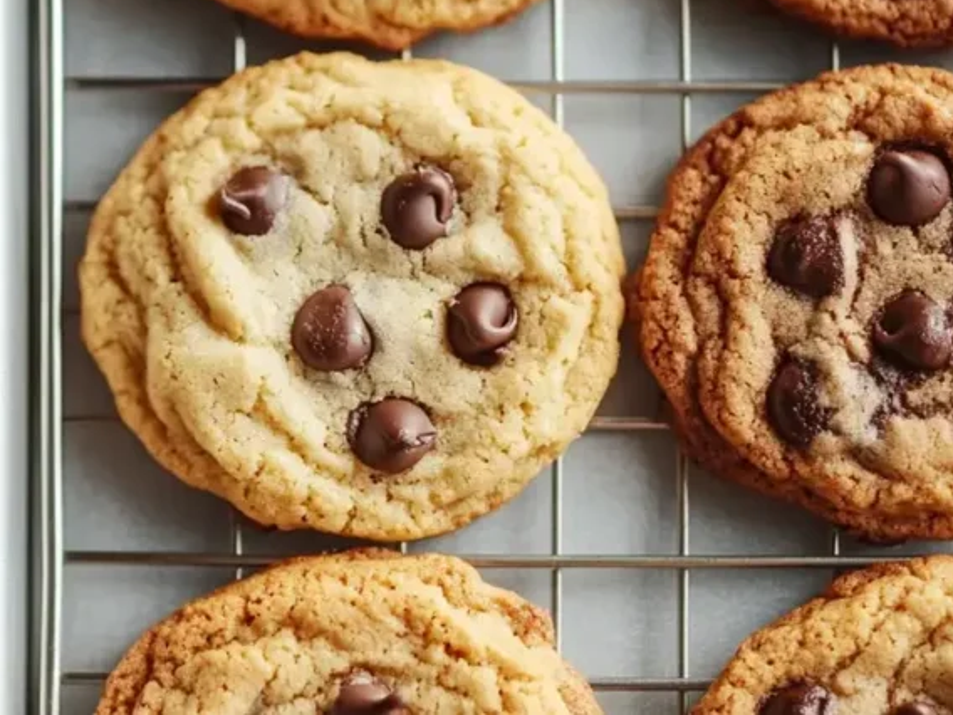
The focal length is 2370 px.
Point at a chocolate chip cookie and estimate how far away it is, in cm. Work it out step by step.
Position in the image: (358, 292)
Endpoints: (84, 292), (621, 297)
Size in the image = sqrt((621 - 84)^2 + (297 - 292)^2) = 537 px
Actual size: about 8.0 cm
Distance from the camera = focal length * actual size / size in the image = 2370 * 8.0 / 537 = 35.3 cm
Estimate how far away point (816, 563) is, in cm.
36.8
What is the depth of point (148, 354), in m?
0.353
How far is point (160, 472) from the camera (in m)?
0.369
